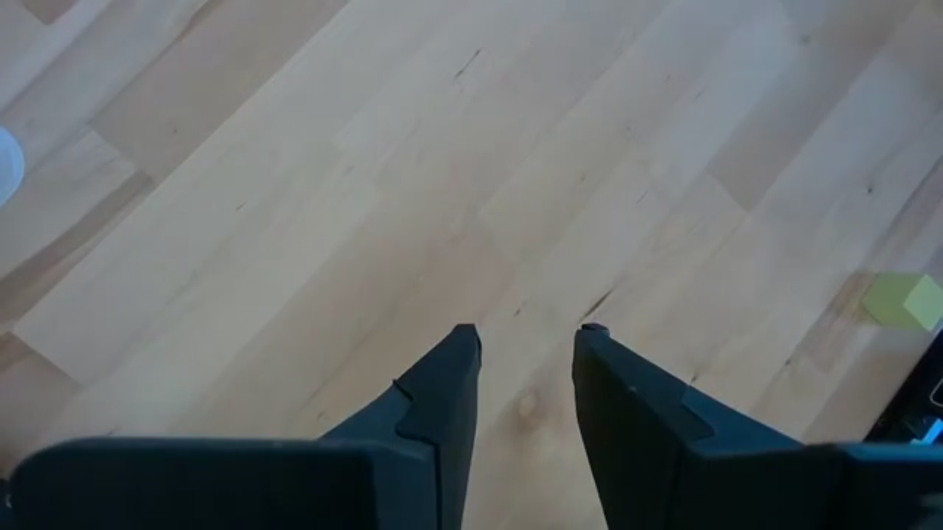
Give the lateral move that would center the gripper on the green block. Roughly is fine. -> right: 12 inches
